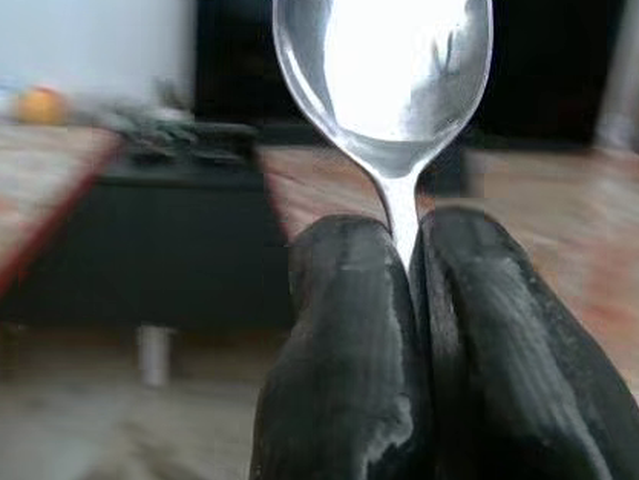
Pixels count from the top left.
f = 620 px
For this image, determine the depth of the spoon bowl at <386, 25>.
0.115m from the camera.
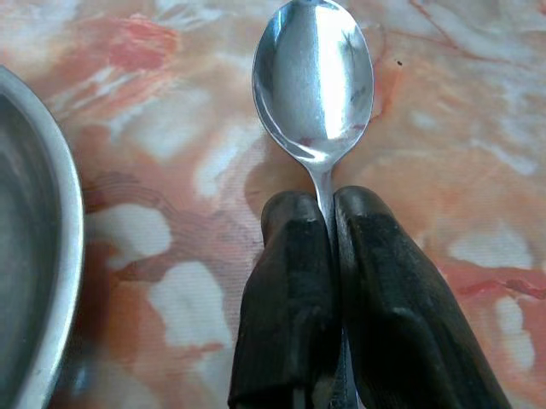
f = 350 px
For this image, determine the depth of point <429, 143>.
0.143m from the camera.
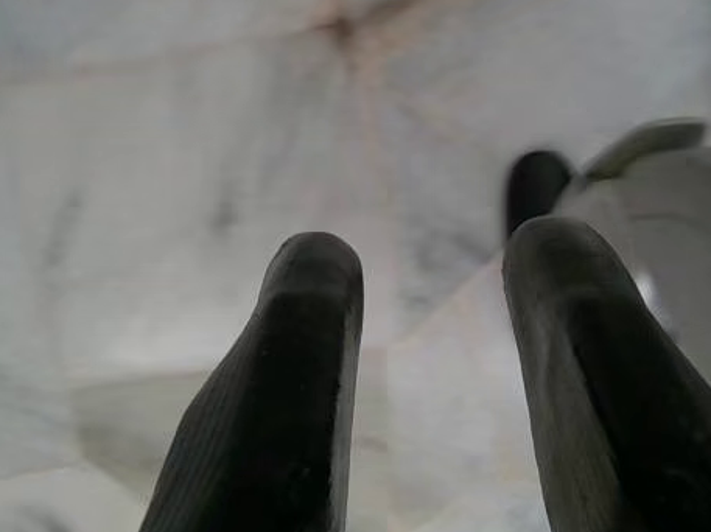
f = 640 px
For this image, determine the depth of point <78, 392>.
0.701m from the camera.
